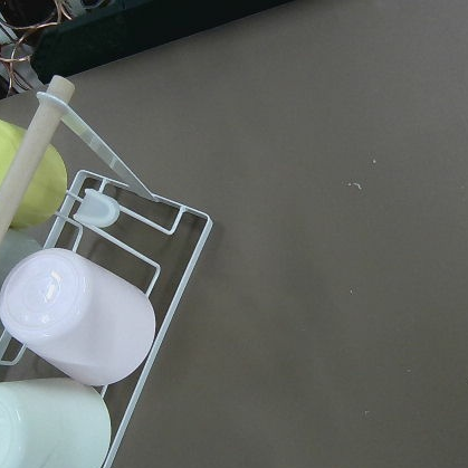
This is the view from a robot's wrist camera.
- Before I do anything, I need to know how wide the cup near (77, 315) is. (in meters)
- around 0.064 meters
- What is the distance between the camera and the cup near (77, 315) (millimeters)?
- around 287 millimeters
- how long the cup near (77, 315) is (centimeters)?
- around 10.0 centimeters
